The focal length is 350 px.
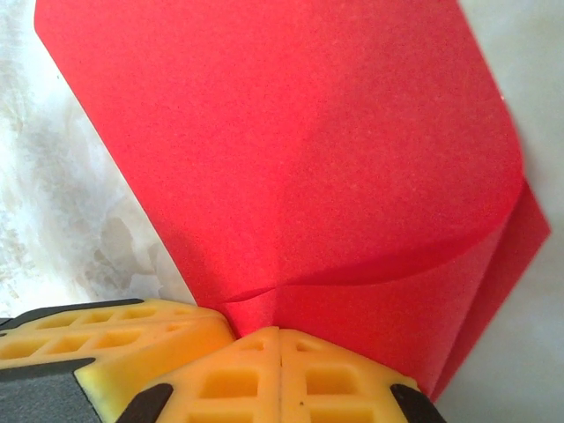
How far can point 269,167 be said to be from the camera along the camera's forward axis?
2.85 inches

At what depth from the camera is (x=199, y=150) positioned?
0.274ft

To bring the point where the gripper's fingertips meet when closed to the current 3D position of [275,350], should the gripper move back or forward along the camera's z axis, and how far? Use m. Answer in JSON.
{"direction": "back", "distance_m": 0.017}

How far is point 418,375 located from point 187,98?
7.7cm

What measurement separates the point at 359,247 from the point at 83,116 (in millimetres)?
103

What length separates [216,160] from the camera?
81mm

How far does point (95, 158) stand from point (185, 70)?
0.061m

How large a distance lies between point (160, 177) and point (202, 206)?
0.055 ft

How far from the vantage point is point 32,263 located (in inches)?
8.18

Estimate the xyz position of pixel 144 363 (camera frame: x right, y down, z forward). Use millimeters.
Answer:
(-31, 33, 77)

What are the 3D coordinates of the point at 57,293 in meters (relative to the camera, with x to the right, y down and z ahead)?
(-0.129, 0.045, 0.198)

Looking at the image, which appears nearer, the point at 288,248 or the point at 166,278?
the point at 288,248

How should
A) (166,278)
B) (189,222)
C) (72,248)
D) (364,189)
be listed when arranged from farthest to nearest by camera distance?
1. (72,248)
2. (166,278)
3. (189,222)
4. (364,189)

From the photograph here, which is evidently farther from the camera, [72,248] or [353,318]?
[72,248]

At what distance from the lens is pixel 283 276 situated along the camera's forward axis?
8.0 centimetres

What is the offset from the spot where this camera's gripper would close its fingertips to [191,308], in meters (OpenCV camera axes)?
(-0.028, -0.007, 0.012)

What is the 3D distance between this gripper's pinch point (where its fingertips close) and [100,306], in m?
0.065

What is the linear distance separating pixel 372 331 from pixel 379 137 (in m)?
0.039

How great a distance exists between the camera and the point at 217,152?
0.080 metres

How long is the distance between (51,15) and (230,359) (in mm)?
110

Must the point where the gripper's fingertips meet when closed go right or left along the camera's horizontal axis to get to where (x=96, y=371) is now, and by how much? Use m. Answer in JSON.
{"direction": "left", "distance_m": 0.039}

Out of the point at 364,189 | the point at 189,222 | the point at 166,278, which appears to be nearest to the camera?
the point at 364,189

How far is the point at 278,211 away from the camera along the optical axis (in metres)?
0.075

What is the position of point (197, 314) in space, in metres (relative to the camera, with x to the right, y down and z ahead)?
(-0.024, 0.029, 0.100)

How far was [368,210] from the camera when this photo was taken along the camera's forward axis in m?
0.063

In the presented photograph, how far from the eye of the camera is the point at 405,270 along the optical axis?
6.2 cm

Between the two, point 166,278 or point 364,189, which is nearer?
point 364,189
